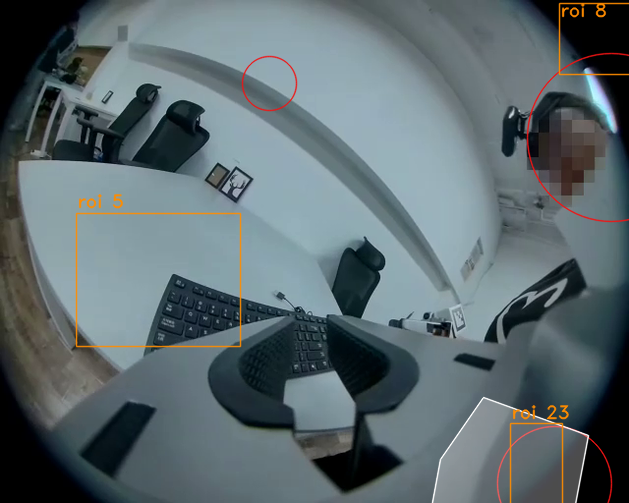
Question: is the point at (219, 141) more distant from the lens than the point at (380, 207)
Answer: nope

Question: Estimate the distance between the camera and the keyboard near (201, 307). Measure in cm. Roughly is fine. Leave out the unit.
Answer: 16

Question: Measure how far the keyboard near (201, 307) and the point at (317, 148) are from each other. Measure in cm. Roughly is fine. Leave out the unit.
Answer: 105

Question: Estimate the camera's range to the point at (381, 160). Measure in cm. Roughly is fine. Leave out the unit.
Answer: 84

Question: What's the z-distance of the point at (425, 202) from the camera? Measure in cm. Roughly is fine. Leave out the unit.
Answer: 99

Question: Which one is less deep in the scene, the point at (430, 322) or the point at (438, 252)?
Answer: point at (430, 322)

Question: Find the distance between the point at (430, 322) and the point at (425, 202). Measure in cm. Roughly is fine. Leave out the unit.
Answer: 110

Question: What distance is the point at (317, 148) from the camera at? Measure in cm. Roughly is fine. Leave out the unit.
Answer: 88

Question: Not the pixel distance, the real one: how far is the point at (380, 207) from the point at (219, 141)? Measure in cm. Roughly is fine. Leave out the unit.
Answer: 125

